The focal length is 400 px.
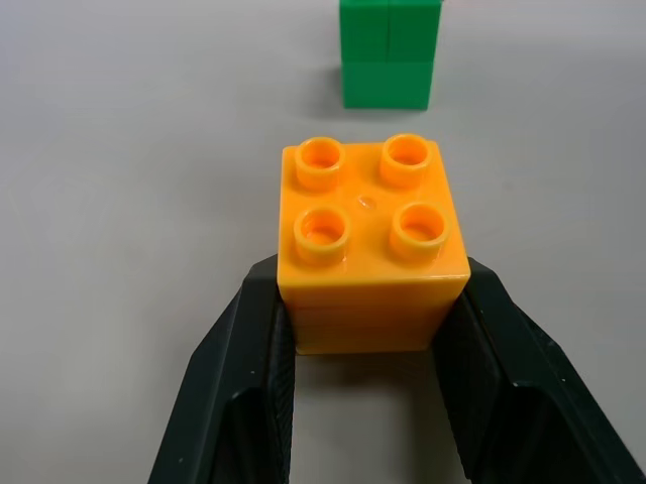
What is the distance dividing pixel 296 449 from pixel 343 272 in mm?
37

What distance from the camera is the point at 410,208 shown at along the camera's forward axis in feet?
0.234

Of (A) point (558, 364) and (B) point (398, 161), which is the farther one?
(B) point (398, 161)

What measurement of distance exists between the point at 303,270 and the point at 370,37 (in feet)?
0.298

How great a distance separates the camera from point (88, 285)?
10.3 centimetres

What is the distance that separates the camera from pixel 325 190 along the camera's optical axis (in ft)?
0.261

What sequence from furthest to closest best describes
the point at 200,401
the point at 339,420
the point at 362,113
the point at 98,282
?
the point at 362,113 → the point at 98,282 → the point at 339,420 → the point at 200,401

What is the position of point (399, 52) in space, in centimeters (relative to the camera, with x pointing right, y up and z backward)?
(2.5, 6.1, -12.7)

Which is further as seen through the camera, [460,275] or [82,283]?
[82,283]

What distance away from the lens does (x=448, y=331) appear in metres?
0.080

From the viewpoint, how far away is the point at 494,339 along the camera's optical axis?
64 millimetres

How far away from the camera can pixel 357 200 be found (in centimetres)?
7.8

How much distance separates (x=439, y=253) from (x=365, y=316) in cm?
1.9

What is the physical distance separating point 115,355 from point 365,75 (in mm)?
111

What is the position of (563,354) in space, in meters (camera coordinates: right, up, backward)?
(0.039, -0.018, -0.064)

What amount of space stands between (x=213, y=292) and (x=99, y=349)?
0.030 meters

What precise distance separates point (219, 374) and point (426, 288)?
0.122 ft

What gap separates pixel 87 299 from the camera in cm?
10.0

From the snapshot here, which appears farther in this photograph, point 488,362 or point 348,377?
point 348,377

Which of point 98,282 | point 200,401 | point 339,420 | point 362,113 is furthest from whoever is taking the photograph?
point 362,113

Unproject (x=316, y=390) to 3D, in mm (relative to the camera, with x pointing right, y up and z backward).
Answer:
(-1, -31, -82)

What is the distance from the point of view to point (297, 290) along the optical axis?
0.070 m

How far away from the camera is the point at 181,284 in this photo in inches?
3.83
